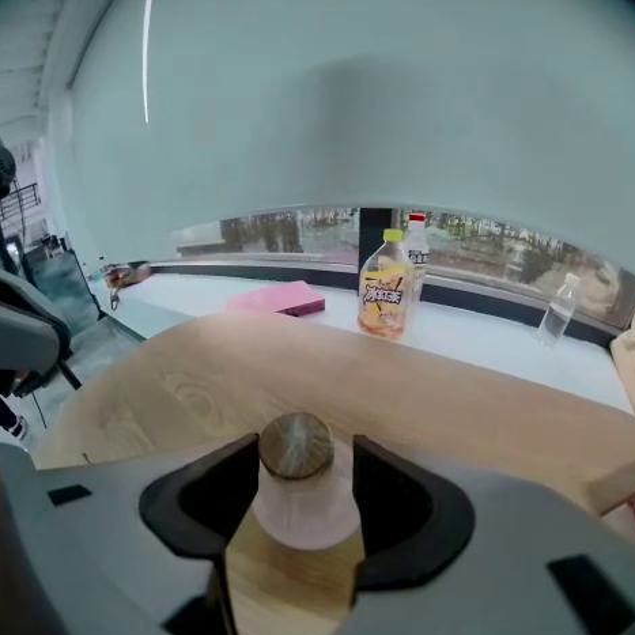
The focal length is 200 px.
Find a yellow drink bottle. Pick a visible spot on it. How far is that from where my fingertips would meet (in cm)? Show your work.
Where the fingertips would meet: pixel (292, 430), depth ≈ 10.7 cm
Yellow drink bottle: pixel (385, 295), depth ≈ 35.1 cm
Forward = object depth - fingertip depth = 35.1 - 10.7 = 24.4 cm
Right of the fingertips ≈ 15.2 cm
Down from the fingertips ≈ -12.1 cm
Straight-line distance = √(forward² + right² + down²) = √(24.4² + 15.2² + (-12.1)²) = 31.2 cm
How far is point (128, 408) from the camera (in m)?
0.222
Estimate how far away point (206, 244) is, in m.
0.911
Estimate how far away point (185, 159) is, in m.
0.505
